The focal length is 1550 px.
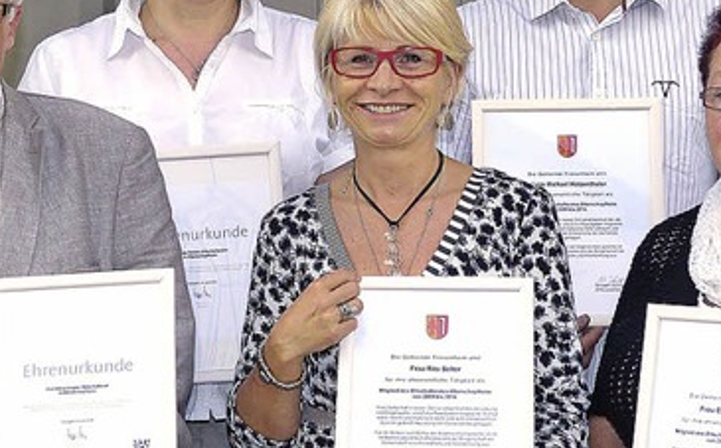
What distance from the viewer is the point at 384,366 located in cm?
273

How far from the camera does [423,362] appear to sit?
2.73 metres

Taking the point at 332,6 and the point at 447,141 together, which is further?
the point at 447,141

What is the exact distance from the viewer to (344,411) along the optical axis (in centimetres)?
274

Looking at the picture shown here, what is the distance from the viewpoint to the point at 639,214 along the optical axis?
332 cm

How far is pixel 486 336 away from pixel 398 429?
22cm

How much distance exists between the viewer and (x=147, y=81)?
374cm

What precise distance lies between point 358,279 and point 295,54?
3.79 feet

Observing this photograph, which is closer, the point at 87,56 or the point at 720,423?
the point at 720,423

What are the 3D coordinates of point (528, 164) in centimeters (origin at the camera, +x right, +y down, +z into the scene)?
(36, -13, 332)

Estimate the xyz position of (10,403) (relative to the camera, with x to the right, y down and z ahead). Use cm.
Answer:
(-62, 32, 276)

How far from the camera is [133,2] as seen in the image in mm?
3846

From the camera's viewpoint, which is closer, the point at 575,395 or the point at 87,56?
the point at 575,395

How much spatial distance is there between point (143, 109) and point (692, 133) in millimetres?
1306

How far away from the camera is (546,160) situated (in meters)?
3.32

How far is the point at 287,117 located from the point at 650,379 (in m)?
1.35

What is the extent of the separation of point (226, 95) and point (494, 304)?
1.24 metres

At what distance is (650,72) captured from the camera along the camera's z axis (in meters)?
3.72

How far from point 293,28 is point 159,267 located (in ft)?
3.51

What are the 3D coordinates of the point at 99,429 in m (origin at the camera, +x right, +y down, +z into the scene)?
(-0.46, 0.36, 2.76)

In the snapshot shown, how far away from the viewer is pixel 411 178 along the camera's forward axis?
9.80ft
